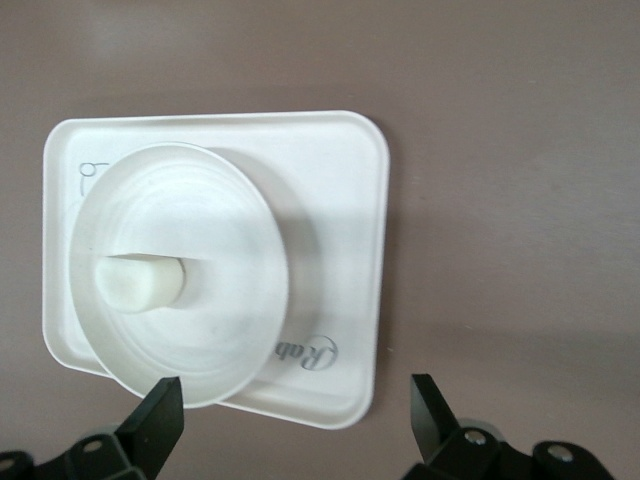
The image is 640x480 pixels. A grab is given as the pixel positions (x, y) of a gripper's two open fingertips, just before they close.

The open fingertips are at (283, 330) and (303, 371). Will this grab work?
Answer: No

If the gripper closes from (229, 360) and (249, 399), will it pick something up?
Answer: Yes

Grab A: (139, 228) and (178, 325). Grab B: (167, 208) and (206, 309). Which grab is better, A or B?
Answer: A

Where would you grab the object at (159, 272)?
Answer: [[149, 241], [150, 318]]

